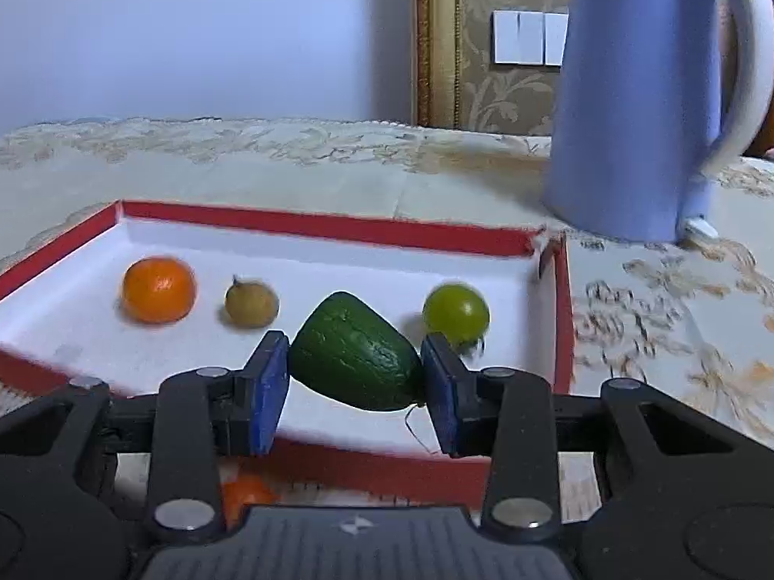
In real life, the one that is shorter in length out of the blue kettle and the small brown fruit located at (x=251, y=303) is the small brown fruit.
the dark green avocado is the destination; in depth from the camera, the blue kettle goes closer
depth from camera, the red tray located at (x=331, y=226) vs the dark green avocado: farther
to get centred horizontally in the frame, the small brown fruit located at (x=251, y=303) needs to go right.
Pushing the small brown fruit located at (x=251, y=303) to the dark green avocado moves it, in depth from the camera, closer
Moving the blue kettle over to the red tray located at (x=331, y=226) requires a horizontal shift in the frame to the left.
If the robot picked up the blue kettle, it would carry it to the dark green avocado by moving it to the left in the frame.
